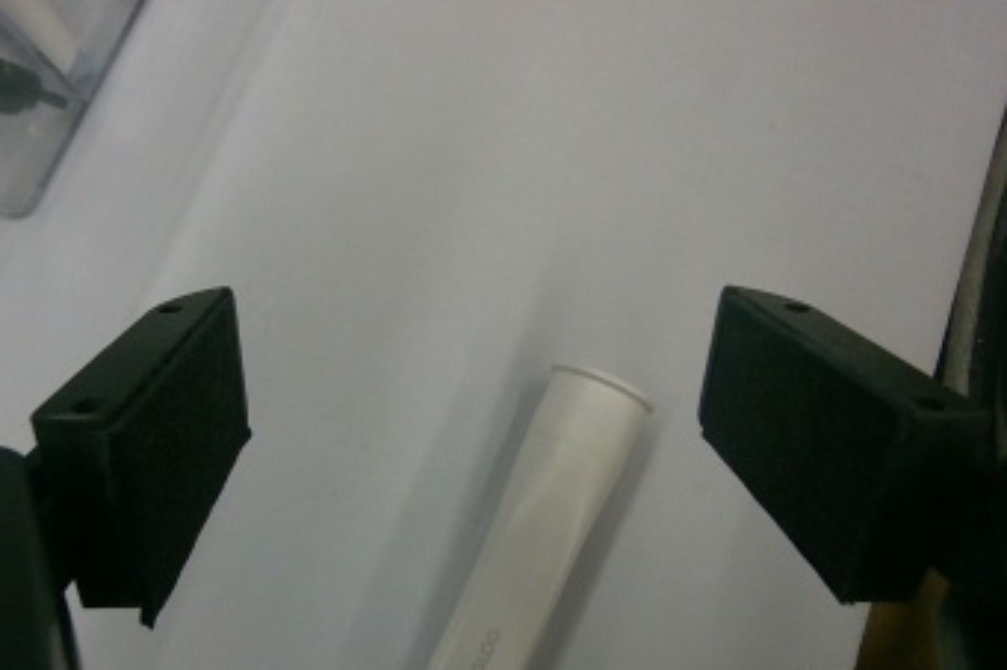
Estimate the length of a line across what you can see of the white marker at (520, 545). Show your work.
Real span ≈ 2.1 cm
Opposite edges: (488, 532), (575, 569)
Span in the image = √((575 − 488)² + (569 − 532)²) = 95 px
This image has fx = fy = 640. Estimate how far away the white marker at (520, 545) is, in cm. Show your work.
Depth = focal length × real span / span in the image = 640 × 2.1 / 95 = 14.1 cm
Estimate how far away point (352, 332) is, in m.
0.179
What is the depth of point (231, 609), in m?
0.164
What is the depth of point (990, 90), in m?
0.181
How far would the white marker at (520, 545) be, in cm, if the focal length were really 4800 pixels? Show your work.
Depth = focal length × real span / span in the image = 4800 × 2.1 / 95 = 106.1 cm
